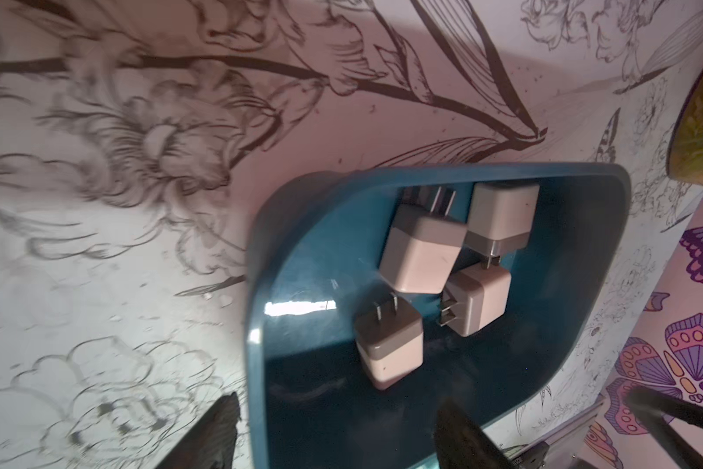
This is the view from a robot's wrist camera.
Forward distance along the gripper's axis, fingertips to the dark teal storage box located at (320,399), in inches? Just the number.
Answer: 2.9
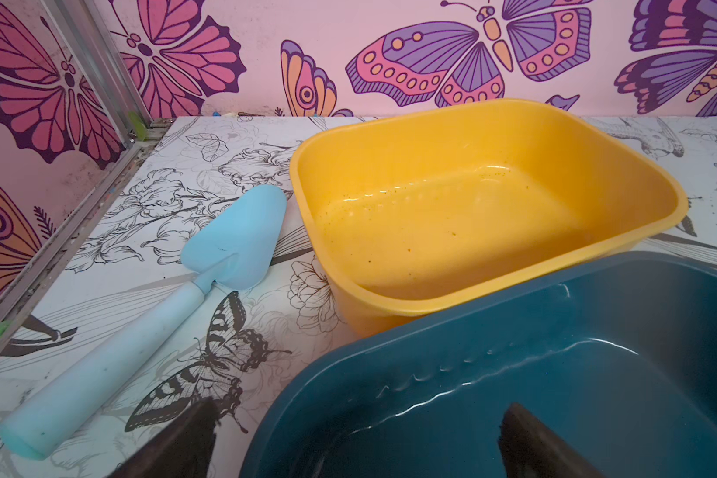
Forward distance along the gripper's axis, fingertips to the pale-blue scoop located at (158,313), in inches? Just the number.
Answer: 3.3
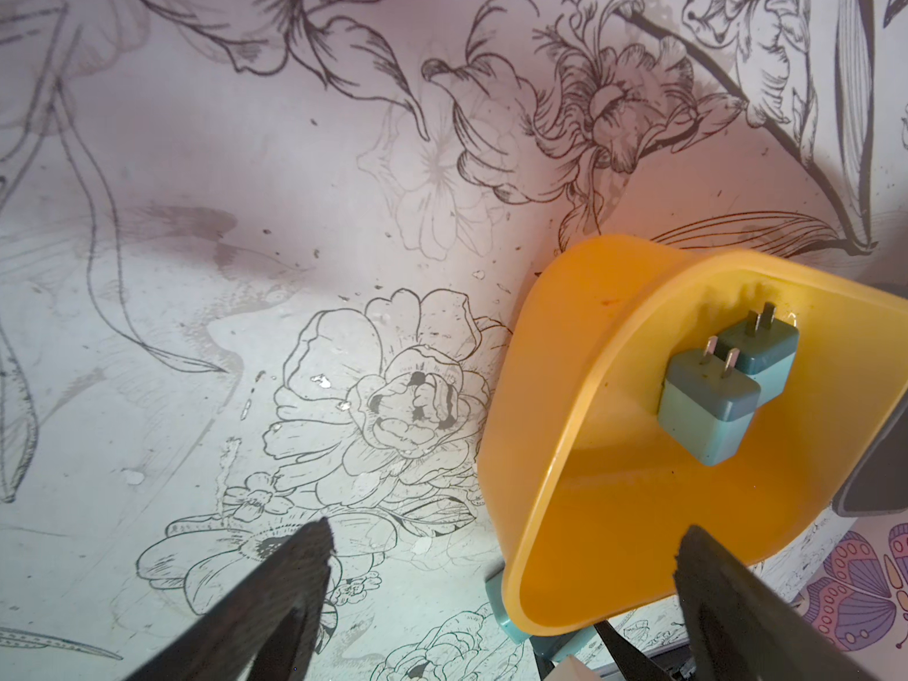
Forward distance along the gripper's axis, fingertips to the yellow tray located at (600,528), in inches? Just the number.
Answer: 3.2
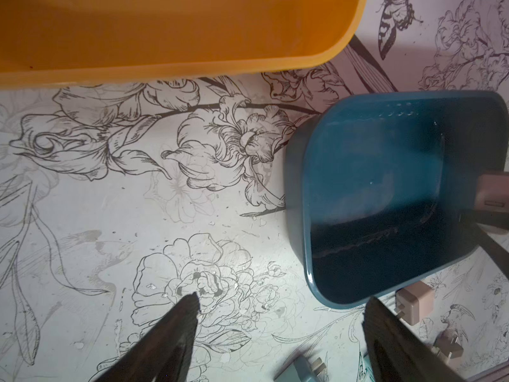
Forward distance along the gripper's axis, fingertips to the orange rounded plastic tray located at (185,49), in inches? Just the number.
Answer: 4.9
